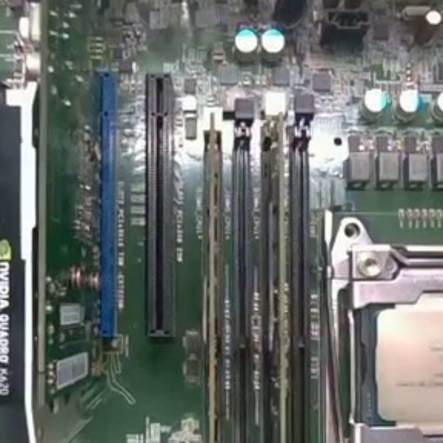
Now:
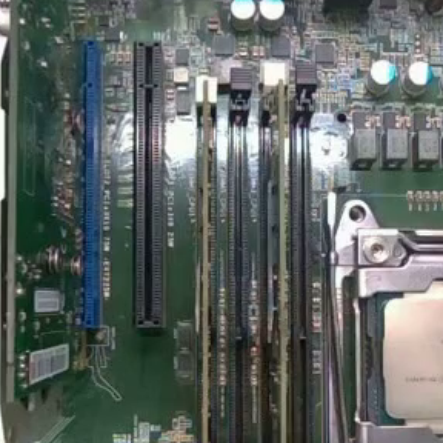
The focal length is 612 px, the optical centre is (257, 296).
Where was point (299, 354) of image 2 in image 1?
[298, 361]
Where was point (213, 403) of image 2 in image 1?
[218, 406]
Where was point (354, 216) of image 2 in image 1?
[349, 232]
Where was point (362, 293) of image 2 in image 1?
[356, 304]
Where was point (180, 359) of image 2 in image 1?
[189, 365]
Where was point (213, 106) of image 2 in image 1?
[218, 134]
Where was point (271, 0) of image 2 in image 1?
[272, 34]
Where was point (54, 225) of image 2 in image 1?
[76, 246]
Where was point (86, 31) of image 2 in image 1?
[102, 64]
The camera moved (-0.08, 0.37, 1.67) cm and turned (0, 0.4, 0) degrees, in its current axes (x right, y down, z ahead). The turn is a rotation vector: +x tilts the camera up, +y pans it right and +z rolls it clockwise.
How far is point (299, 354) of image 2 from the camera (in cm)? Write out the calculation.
Same point in image 1: (298, 361)
Lens distortion: small
Corrected for the turn = (298, 361) rotated by (0, -0.4, 0) degrees = (294, 361)
Disparity in y = 361 - 354 = 7 px, too small to triangulate
Depth ≈ 19.8 cm
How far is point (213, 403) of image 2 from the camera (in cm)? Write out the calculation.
Same point in image 1: (218, 406)
Lens distortion: small
Corrected for the turn = (218, 406) rotated by (0, -0.4, 0) degrees = (214, 406)
Disparity in y = 406 - 403 = 3 px, too small to triangulate
Depth ≈ 19.5 cm
